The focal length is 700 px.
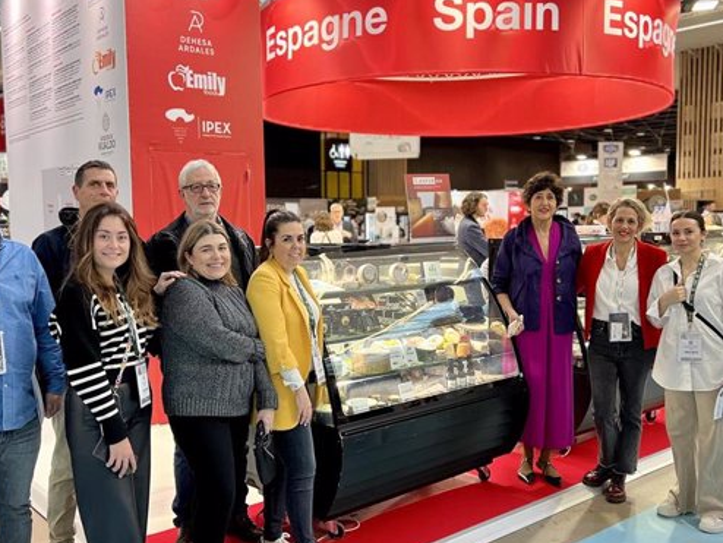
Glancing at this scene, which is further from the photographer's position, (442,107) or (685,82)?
(685,82)

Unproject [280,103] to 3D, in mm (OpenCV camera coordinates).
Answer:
(-553, -1140, 4708)

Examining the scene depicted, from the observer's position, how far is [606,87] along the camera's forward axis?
16.0 feet

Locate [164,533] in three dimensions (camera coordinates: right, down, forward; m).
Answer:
(-0.89, 1.18, 3.11)

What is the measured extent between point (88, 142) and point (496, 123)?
2954 millimetres

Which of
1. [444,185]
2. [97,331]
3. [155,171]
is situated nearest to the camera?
[97,331]

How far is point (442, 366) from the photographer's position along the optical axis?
3.36 meters

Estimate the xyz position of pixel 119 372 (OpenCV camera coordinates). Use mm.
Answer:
(-743, 310, 2105)

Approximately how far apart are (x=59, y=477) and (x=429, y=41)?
104 inches

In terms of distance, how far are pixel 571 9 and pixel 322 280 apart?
187 centimetres

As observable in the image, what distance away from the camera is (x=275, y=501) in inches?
111

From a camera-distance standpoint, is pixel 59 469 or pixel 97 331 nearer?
pixel 97 331

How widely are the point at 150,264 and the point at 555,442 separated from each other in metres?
2.24

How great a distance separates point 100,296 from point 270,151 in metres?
18.6

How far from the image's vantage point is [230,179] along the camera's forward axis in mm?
5011

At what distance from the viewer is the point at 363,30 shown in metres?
3.63

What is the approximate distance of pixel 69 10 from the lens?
17.1 feet

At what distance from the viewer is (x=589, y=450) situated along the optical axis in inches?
168

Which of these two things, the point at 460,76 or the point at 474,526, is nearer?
the point at 474,526

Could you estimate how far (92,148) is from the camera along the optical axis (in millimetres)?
4930

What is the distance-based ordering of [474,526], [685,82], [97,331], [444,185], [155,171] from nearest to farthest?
[97,331]
[474,526]
[155,171]
[444,185]
[685,82]

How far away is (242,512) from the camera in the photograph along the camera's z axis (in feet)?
9.86

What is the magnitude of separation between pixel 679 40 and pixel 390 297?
43.0 ft
